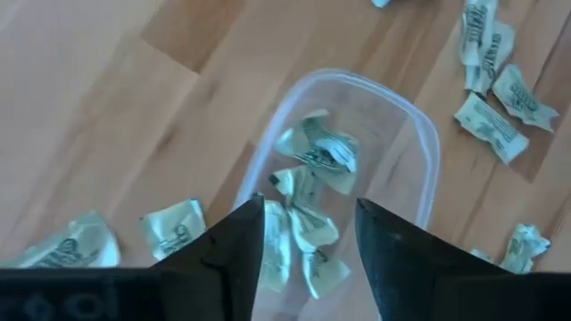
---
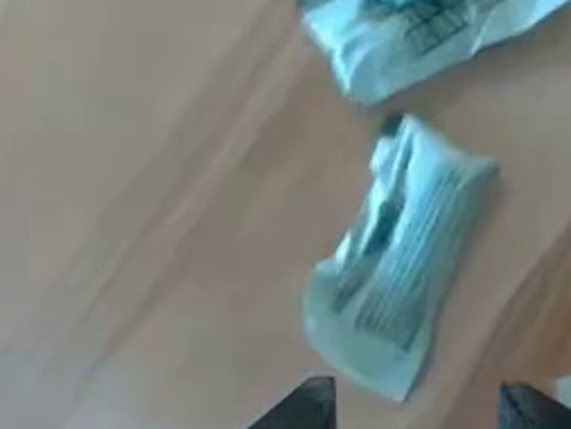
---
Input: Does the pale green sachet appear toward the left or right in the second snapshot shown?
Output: right
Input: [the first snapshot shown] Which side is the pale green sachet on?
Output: left
